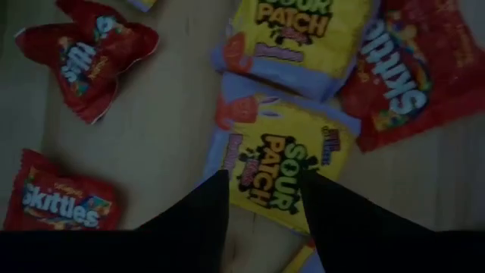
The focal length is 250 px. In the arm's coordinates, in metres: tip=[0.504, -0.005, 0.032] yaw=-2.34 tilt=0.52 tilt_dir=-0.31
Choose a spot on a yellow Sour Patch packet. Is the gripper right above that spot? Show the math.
Yellow Sour Patch packet: pixel (284, 164)
Where the gripper would land: (273, 177)
Gap right in the picture ≈ 0.006 m
Gap up in the picture ≈ 0.007 m
Picture right, in the arm's axes = (cos(yaw), sin(yaw)) = (cos(-2.34), sin(-2.34)) = (-0.696, -0.718)
Picture up, in the arm's axes = (-sin(yaw), cos(yaw)) = (0.718, -0.696)
Move = gap right × picture right + gap up × picture up = 0.006 × (-0.696, -0.718) + 0.007 × (0.718, -0.696) = (0.001, -0.009) m
Goal = tip + move = (0.504, -0.005) + (0.001, -0.009) = (0.505, -0.014) m
Length of the move = √(0.001² + (-0.009)²) = 0.009 m
Lined up (within 0.02 m)? 0.009 < 0.02, so yes
